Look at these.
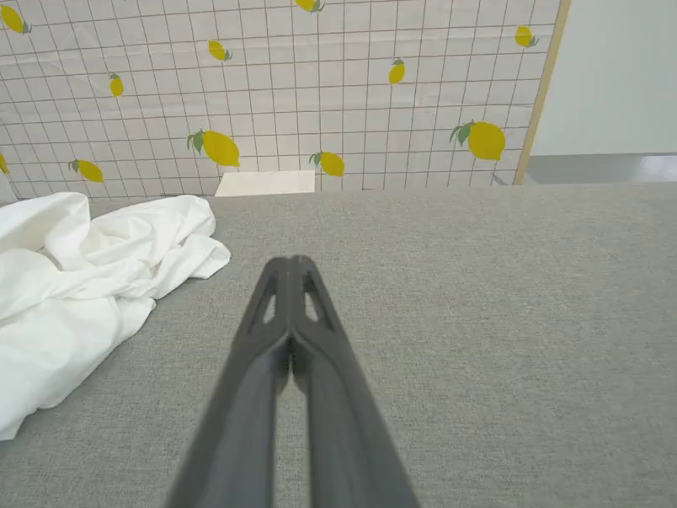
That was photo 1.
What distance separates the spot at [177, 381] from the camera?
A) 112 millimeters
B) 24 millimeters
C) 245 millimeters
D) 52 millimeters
C

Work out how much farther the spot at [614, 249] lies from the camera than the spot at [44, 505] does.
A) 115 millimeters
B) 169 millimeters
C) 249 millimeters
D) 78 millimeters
B

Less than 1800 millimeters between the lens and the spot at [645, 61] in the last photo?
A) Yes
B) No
A

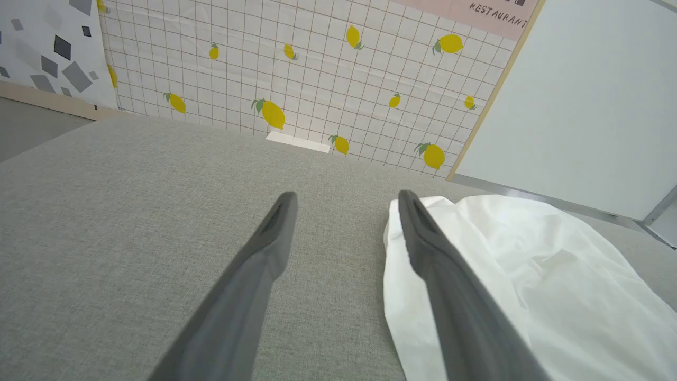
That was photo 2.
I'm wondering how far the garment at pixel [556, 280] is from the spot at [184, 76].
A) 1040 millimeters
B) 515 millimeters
A

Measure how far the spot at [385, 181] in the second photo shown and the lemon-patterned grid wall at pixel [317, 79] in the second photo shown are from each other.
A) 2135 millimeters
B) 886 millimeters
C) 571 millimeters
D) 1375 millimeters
C

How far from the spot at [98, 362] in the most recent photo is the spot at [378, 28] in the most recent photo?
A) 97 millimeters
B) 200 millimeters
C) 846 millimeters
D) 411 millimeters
C

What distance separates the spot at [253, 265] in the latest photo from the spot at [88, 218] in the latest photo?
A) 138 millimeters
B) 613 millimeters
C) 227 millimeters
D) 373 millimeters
C

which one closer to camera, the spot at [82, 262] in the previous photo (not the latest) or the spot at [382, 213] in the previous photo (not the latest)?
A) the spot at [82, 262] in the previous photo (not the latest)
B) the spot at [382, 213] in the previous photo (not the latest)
A

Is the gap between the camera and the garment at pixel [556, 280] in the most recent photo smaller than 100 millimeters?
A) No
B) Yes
A

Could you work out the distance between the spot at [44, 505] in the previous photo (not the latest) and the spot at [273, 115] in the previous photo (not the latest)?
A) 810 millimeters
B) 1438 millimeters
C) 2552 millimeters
A

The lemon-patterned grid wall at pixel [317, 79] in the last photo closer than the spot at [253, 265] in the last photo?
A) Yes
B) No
B

